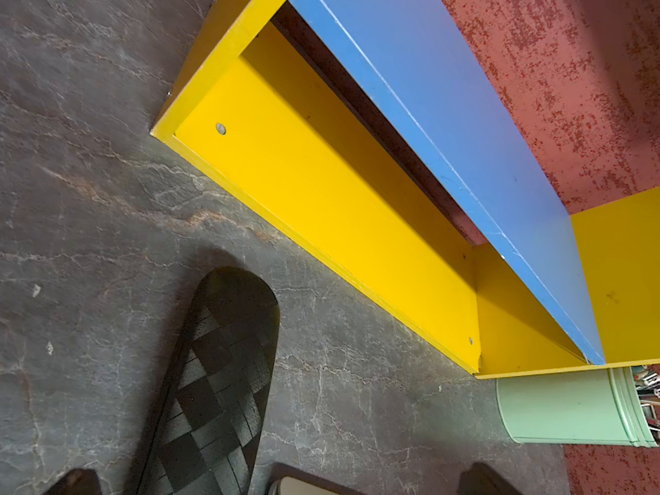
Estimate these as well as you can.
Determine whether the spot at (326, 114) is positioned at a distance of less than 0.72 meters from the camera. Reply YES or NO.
YES
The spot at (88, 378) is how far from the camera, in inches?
7.2
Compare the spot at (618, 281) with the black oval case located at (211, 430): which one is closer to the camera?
black oval case located at (211, 430)
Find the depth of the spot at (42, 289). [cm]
17.8
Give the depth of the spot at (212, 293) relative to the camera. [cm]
22.7
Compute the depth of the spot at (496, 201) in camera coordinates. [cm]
31.6
